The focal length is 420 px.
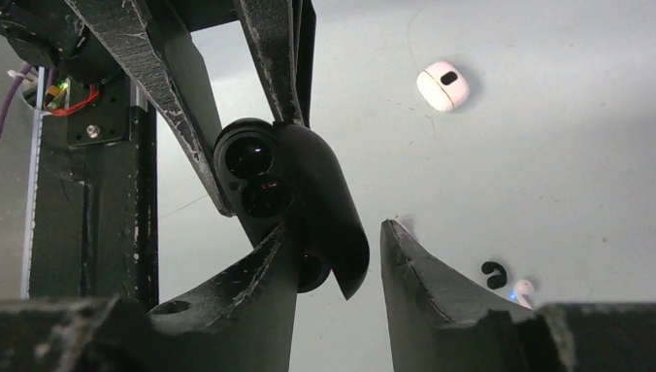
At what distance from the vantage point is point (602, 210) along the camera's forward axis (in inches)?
16.02

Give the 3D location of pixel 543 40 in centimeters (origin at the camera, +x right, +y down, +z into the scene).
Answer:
(24.3, -16.4, 45.6)

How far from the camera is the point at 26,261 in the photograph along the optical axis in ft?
1.511

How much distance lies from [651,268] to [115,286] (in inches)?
21.16

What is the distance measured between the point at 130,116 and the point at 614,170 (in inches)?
20.90

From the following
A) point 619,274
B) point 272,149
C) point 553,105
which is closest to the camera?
point 272,149

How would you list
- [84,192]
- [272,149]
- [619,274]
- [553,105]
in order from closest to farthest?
[272,149]
[619,274]
[553,105]
[84,192]

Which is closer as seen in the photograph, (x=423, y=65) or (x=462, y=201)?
(x=462, y=201)

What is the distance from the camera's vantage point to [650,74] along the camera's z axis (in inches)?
17.05

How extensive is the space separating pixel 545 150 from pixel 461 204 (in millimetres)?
107

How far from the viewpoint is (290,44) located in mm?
124

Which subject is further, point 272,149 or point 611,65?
point 611,65

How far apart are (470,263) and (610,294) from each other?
0.440ft

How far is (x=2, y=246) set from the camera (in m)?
0.468

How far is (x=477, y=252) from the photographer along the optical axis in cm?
41.2

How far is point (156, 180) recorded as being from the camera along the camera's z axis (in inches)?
18.55

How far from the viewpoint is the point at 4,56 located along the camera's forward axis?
529 millimetres

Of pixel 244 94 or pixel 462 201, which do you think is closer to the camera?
pixel 462 201

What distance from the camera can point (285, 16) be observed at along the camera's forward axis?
12.0cm

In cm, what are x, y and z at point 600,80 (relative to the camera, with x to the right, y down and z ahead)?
(29.6, -11.5, 43.8)

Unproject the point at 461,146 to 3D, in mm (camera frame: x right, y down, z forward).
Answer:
(142, -42, 439)

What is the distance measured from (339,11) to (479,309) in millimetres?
481

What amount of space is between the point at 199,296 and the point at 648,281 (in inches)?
17.97
